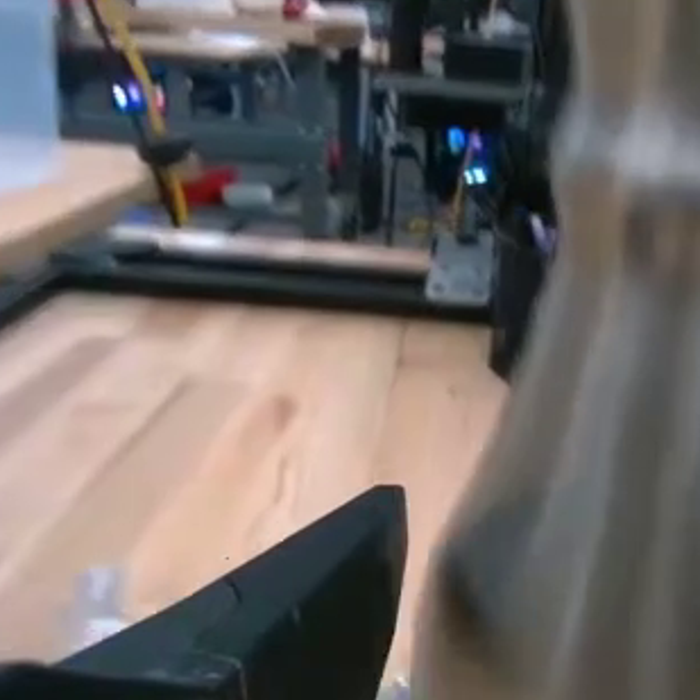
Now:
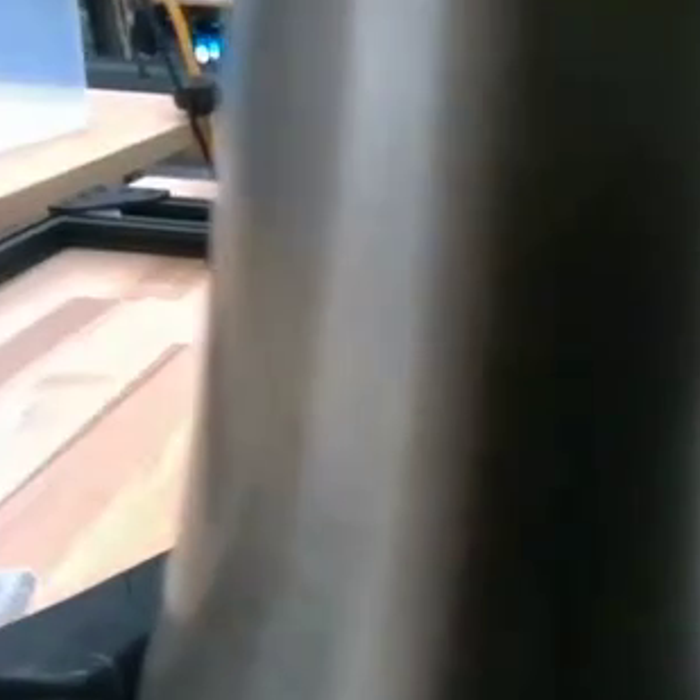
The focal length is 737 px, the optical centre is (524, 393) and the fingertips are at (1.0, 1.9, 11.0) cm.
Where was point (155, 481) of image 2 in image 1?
[196, 491]
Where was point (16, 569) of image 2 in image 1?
[100, 561]
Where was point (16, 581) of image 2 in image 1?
[108, 575]
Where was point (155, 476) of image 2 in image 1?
[195, 487]
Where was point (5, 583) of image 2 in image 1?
[98, 577]
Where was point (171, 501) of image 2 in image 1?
[214, 506]
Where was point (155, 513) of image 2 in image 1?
[202, 515]
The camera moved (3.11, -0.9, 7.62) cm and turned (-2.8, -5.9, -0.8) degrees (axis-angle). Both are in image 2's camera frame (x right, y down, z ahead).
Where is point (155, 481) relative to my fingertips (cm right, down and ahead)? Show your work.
Same point in image 1: (196, 491)
Lens distortion: small
Corrected for the turn = (196, 491) rotated by (2.8, 5.9, 0.8) degrees = (284, 448)
Shift in x = 284 − 155 = 129 px
Pixels from centre = 284 − 524 = -240 px
Depth = (focal length × move right − pixels from centre × move ahead) / shift = (737 × 3.11 − (-240) × 7.62) / 129 = (2292.07 − (-1828.8)) / 129 = 4120.87 / 129 = 31.9 cm
Right of the camera = (x − centre x) × depth / focal length = (155 − 524) × 31.9 / 737 = -16.0 cm
Down from the camera = (y − centre y) × depth / focal length = (481 − 393) × 31.9 / 737 = 3.8 cm
Offset = (right, down, depth) − fingertips = (-16.0, 3.8, 31.9) − (1.0, 1.9, 11.0) = (-17.0, 1.9, 20.9) cm
Would the fingertips close on that exact spot? no
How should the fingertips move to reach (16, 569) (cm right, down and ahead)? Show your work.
Same point in image 1: (100, 561)
Lens distortion: small
Corrected for the turn = (100, 561) rotated by (2.8, 5.9, 0.8) degrees = (197, 511)
Shift in x = 197 − 16 = 181 px
Pixels from centre = 197 − 524 = -327 px
Depth = (focal length × move right − pixels from centre × move ahead) / shift = (737 × 3.11 − (-327) × 7.62) / 181 = (2292.07 − (-2491.74)) / 181 = 4783.81 / 181 = 26.4 cm
Right of the camera ≈ -18.5 cm
Down from the camera ≈ 6.4 cm
Offset = (right, down, depth) − fingertips = (-18.5, 6.4, 26.4) − (1.0, 1.9, 11.0) = (-19.5, 4.5, 15.4) cm
Would the fingertips close on that exact spot? no
